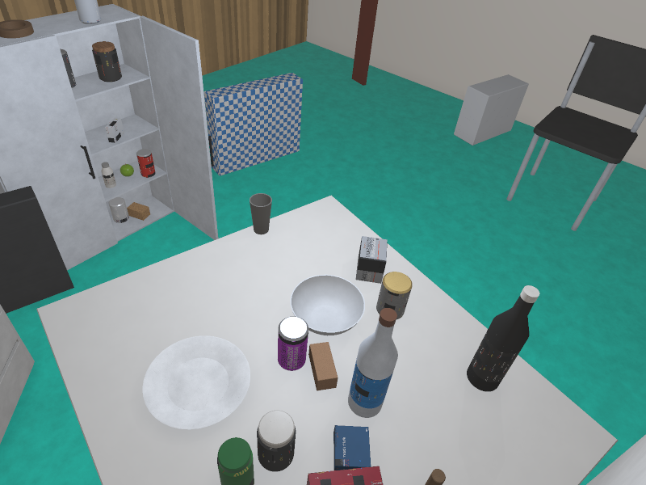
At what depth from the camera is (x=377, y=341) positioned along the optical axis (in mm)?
847

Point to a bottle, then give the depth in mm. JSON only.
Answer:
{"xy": [374, 368], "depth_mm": 862}

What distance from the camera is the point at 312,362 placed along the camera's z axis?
1.05 metres

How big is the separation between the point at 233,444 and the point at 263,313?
42.0 centimetres

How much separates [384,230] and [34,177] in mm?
1577

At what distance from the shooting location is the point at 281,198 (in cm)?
255.7

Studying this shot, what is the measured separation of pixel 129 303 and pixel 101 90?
105.1 cm

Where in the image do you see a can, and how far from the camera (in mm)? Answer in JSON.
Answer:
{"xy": [394, 293], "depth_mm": 1117}

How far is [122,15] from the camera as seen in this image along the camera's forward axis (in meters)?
1.75

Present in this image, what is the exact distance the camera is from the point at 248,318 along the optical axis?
1157 mm

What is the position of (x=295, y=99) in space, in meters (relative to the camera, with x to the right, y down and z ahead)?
(-0.161, -0.829, 2.669)

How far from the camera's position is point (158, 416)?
0.93 meters

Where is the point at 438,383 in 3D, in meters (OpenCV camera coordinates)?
(0.267, 0.324, 1.062)

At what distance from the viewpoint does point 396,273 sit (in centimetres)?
116.0

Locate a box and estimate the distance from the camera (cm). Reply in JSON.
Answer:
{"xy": [323, 366], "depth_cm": 102.2}

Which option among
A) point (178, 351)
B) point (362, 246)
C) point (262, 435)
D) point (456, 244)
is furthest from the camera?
point (456, 244)

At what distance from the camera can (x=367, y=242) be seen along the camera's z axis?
1.28 metres

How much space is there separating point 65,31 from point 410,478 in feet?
5.68

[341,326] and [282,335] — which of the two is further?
[341,326]

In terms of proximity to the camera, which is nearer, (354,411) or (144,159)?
(354,411)
